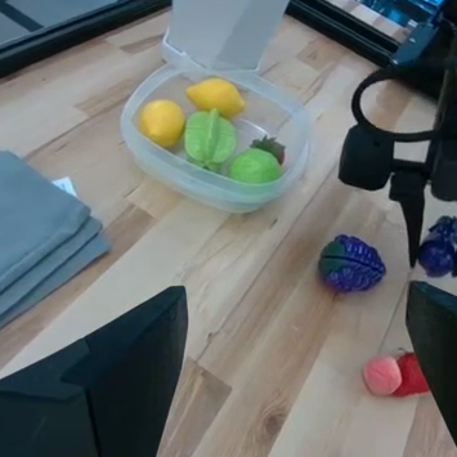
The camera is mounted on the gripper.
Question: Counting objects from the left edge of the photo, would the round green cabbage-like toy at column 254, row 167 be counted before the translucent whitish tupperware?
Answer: no

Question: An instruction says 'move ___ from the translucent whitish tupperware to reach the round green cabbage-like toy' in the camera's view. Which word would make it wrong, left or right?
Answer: left

